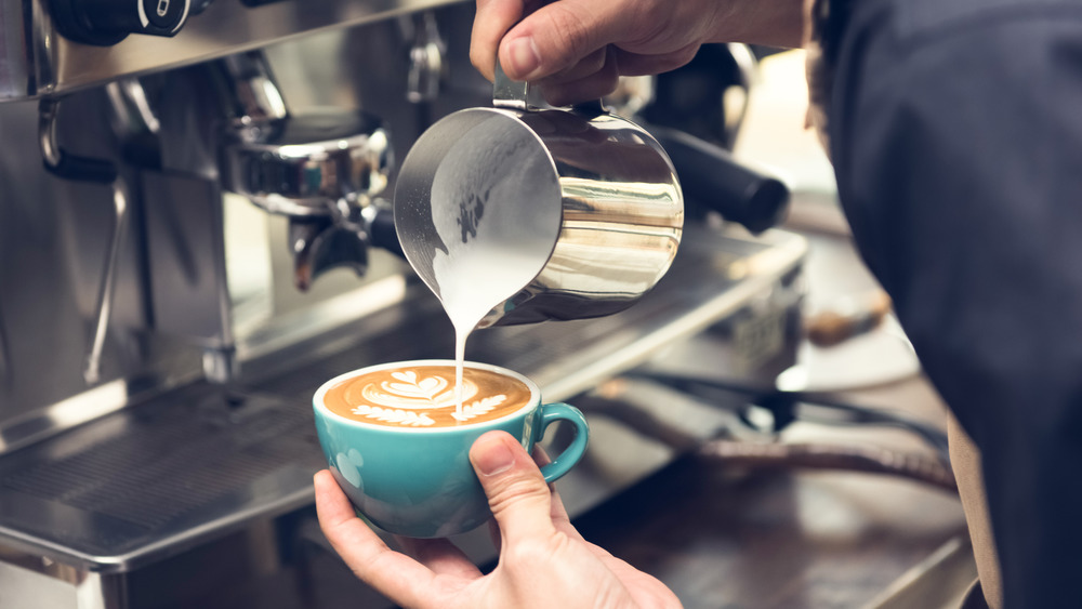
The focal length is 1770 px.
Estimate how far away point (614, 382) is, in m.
1.080
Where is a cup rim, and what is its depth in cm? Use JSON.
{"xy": [422, 431], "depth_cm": 73.8}
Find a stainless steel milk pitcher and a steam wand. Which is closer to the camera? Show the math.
Stainless steel milk pitcher: pixel (541, 207), depth ≈ 78.1 cm
Steam wand: pixel (120, 220), depth ≈ 93.7 cm
Comparison: 78.1 < 93.7
Answer: stainless steel milk pitcher
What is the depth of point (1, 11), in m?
0.777
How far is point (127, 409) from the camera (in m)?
1.028
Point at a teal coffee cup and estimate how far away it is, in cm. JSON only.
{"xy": [430, 440], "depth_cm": 73.8}
